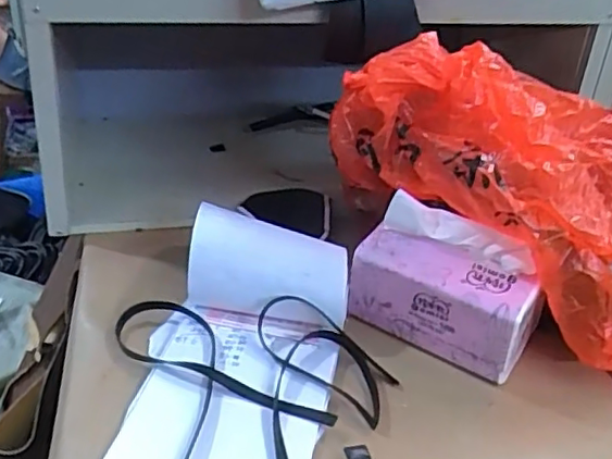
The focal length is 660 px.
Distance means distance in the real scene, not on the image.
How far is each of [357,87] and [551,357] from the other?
28.0 centimetres

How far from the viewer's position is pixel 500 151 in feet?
1.581

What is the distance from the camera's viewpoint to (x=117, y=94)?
878 mm

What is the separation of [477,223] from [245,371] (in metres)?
0.211

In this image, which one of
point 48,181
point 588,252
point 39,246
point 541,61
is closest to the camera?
point 588,252

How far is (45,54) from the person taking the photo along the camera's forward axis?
0.536 metres

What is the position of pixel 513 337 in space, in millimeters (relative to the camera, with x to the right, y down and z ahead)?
(152, 79, 484)

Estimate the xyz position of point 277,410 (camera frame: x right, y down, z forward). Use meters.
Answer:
(-0.020, 0.130, 0.475)

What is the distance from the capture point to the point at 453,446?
46.8 cm

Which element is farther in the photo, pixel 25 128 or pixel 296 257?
pixel 25 128

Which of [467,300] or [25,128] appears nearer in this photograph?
[467,300]

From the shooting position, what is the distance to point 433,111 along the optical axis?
51.4 centimetres

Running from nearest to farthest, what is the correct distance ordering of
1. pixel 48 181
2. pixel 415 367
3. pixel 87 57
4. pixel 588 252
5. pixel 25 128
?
1. pixel 588 252
2. pixel 415 367
3. pixel 48 181
4. pixel 87 57
5. pixel 25 128

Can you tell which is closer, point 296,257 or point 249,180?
point 296,257

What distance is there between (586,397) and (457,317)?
0.124 metres

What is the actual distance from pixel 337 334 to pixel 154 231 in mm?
244

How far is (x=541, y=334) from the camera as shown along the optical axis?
58.1 cm

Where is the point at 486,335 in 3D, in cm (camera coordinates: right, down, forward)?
(13.4, 7.8, 49.1)

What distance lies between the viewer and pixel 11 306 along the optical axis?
98.0cm

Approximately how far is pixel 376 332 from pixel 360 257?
7.2 centimetres

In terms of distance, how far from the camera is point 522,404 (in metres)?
0.506

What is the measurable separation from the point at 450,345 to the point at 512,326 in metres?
0.064

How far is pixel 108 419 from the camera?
0.462m
